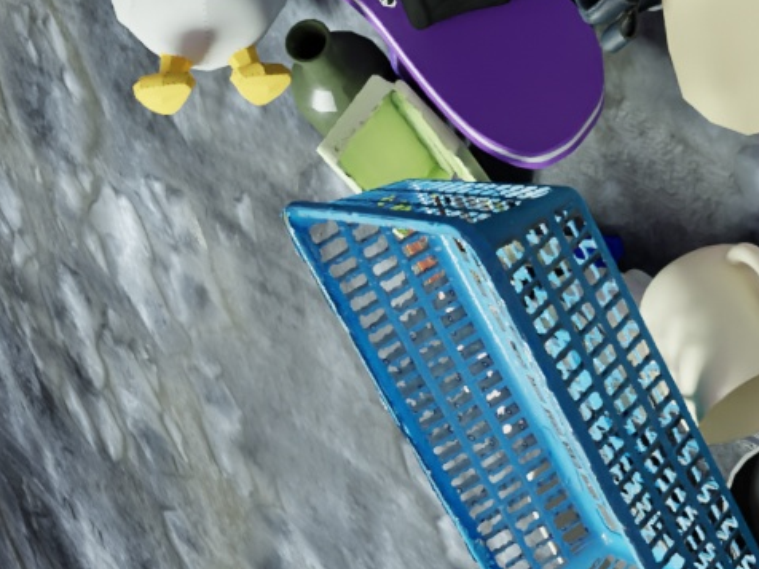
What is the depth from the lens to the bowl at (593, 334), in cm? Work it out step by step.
Opposite edges: (593, 262), (622, 412)
Real size parallel to the image plane ≈ 10.2 cm
Apparent size = √((622 − 593)² + (412 − 262)²) = 153 px
Focal length ≈ 1460 px
Depth = focal length × real size ÷ apparent size = 1460 × 10.2 ÷ 153 = 97.3 cm
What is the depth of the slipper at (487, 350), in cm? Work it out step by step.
Opposite edges: (477, 266), (505, 437)
Real size parallel to the image plane ≈ 13.2 cm
Apparent size = √((505 − 477)² + (437 − 266)²) = 173 px
Depth = focal length × real size ÷ apparent size = 1460 × 13.2 ÷ 173 = 111.4 cm
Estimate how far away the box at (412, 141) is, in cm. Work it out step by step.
Opposite edges: (369, 77), (476, 183)
Real size parallel to the image plane ≈ 10.5 cm
Apparent size = √((476 − 369)² + (183 − 77)²) = 151 px
Depth = focal length × real size ÷ apparent size = 1460 × 10.5 ÷ 151 = 101.5 cm
